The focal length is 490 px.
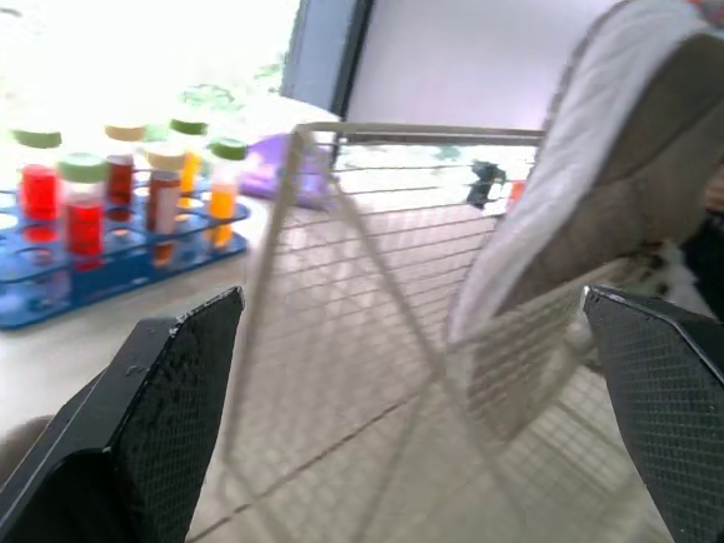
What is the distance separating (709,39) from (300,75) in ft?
3.083

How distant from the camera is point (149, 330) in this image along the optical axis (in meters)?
0.074

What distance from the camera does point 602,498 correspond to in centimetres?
35.5

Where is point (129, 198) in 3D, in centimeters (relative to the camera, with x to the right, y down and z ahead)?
(-20.0, -6.3, 42.3)

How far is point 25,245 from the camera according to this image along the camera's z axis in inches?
14.46

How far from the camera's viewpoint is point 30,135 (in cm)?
35.9

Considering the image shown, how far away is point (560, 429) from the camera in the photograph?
0.395 meters

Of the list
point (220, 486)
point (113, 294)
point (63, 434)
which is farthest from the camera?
point (113, 294)

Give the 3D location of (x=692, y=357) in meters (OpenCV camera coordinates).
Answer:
(0.047, 0.012, 0.069)

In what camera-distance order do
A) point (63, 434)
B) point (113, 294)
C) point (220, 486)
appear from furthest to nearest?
point (113, 294) > point (220, 486) > point (63, 434)

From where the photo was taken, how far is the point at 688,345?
2.76 inches

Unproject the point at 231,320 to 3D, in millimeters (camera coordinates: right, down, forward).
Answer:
(-25, 9, 95)

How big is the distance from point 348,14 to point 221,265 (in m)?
0.731

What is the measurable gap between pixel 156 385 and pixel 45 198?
38.2cm

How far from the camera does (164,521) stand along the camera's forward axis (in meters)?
0.067

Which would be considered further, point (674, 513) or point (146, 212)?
point (146, 212)

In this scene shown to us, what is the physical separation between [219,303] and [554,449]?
1.204ft

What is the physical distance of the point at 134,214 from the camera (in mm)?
424

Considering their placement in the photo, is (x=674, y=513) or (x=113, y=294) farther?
(x=113, y=294)

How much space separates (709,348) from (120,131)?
0.453m

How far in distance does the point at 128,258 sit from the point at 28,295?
75 mm

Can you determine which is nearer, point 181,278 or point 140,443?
point 140,443

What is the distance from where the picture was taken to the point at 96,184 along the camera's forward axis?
36.3 cm
